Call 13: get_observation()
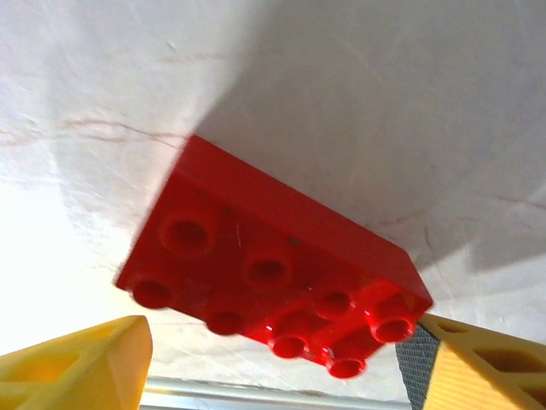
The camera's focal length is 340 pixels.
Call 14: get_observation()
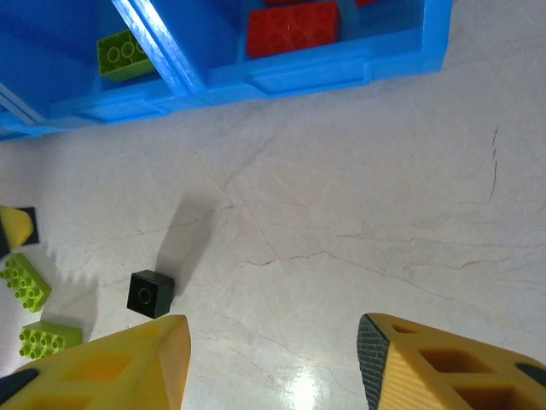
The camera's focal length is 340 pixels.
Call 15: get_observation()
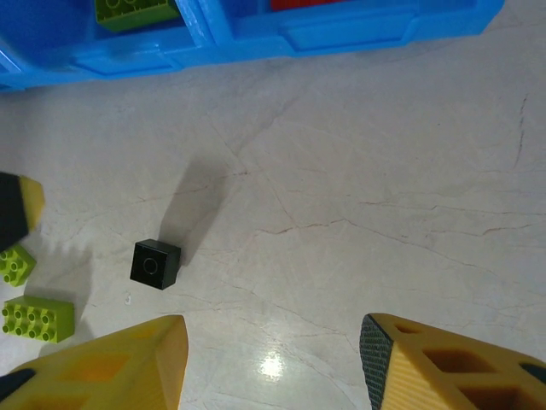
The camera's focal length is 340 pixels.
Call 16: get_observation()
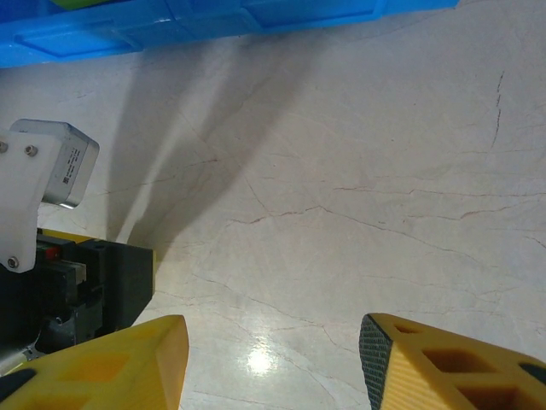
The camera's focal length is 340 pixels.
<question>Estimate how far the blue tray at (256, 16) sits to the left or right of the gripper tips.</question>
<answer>left 0.9 centimeters</answer>
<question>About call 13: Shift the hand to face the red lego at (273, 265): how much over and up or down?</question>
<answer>left 0.1 centimeters, up 3.1 centimeters</answer>
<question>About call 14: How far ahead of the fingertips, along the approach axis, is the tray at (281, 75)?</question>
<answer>15.0 centimeters</answer>
